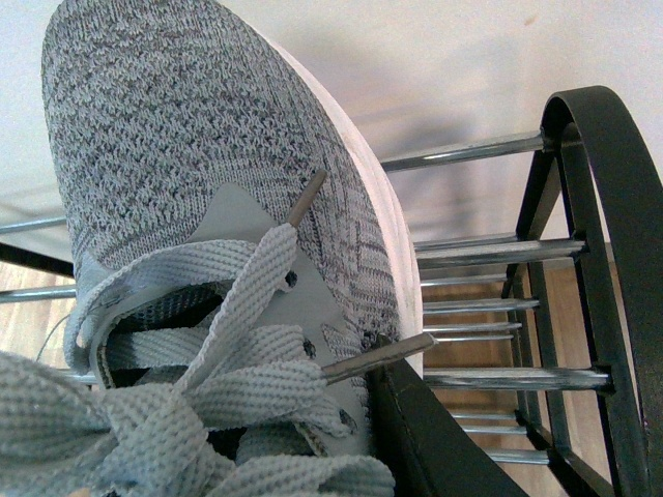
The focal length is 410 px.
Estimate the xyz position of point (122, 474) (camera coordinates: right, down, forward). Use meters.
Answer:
(-0.029, 0.031, 0.057)

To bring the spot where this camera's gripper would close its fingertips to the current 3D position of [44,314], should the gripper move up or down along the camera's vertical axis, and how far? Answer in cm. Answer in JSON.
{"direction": "down", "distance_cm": 10.4}

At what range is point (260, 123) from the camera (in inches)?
4.01

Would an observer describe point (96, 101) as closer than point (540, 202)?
Yes

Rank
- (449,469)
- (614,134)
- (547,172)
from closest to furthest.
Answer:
(449,469) < (614,134) < (547,172)

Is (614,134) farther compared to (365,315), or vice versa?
(614,134)

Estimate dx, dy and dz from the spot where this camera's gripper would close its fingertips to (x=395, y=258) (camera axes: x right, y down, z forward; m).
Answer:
(0.010, -0.021, 0.014)

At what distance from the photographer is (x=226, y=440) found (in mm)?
67

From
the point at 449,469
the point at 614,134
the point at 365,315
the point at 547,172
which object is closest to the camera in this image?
the point at 449,469

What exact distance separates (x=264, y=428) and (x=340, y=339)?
0.080 feet

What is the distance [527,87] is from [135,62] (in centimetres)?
22.6

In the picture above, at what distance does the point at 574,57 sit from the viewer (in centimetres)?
22.7

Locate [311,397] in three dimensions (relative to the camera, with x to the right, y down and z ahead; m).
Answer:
(-0.003, 0.024, 0.068)

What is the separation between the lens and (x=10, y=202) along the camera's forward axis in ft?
1.307

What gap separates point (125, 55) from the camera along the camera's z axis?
11.2 centimetres

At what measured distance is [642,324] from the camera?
11.5 cm

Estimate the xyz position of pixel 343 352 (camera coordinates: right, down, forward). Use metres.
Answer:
(0.002, 0.020, 0.084)

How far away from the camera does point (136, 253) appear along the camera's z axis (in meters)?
0.091

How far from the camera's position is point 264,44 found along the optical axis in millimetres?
114

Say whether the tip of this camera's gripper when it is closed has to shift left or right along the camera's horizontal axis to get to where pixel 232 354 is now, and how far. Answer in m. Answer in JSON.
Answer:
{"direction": "left", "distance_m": 0.024}

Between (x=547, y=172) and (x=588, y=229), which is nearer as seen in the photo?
(x=588, y=229)

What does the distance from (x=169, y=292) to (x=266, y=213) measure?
2.6cm

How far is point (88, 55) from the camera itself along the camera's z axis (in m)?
0.113

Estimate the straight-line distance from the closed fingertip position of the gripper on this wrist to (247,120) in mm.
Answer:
62

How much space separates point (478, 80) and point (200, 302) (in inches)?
8.83

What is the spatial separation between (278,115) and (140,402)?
0.073m
